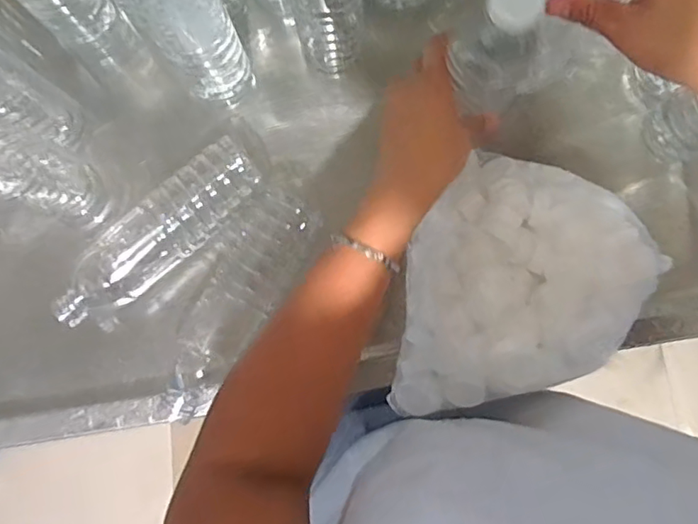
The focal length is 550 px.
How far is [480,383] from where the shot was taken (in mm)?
426

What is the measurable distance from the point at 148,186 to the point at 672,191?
19.49 inches

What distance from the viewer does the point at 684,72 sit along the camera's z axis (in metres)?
0.304

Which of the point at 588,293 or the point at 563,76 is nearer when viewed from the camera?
the point at 588,293

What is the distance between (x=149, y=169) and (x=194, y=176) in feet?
0.183

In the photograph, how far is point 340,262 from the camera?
36.0 cm

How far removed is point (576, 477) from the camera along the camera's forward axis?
27.5cm

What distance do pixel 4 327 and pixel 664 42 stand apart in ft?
1.927

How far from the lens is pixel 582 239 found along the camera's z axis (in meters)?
0.405

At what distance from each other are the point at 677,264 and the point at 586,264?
0.480 ft

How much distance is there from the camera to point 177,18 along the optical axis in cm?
39.5

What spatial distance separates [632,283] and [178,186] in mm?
387

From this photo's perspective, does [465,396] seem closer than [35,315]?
Yes

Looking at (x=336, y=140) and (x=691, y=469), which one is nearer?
(x=691, y=469)

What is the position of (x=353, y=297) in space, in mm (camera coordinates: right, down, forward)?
(4, 22, 364)

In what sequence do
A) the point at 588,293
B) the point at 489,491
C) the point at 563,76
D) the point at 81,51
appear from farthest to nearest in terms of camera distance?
the point at 81,51
the point at 563,76
the point at 588,293
the point at 489,491

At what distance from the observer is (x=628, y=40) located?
0.315m

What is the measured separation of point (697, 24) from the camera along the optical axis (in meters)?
0.289

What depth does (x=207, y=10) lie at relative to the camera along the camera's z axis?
41.9cm

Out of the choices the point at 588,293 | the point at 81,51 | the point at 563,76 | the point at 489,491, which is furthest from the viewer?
the point at 81,51

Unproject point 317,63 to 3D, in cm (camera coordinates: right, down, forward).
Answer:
(-2.9, -19.6, 53.0)

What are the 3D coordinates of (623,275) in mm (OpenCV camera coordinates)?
(208, 9, 403)

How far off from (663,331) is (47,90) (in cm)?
59.4
